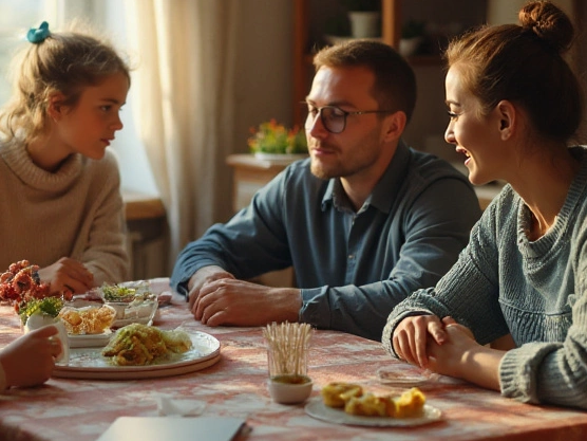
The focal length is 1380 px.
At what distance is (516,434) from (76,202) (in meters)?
1.48

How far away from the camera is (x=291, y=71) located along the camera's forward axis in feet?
14.9

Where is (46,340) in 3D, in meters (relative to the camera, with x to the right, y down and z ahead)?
(-0.36, 0.18, 2.02)

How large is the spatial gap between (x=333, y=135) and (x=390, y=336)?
0.67 meters

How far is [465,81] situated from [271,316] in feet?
1.90

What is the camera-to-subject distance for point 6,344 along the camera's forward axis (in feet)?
7.63

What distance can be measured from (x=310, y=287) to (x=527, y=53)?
3.39ft

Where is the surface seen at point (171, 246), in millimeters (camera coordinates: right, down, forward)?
(-370, 80, 4189)

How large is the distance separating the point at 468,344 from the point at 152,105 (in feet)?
7.24

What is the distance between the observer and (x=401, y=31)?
429cm

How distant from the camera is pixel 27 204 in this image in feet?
9.85

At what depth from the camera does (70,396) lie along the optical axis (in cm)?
199

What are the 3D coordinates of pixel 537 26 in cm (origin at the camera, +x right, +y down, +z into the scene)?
(38, -30, 221)

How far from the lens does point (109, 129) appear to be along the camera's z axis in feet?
9.86

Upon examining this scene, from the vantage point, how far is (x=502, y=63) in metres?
2.19

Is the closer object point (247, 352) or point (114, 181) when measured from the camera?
point (247, 352)

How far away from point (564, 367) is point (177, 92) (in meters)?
2.38

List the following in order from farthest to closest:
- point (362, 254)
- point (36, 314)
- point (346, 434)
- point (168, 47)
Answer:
point (168, 47), point (362, 254), point (36, 314), point (346, 434)

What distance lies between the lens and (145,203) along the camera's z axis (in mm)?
4171

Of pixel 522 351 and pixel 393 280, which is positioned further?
pixel 393 280

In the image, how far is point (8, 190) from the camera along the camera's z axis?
2985 millimetres

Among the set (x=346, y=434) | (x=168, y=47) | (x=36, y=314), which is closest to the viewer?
(x=346, y=434)

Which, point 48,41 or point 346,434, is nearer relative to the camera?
point 346,434
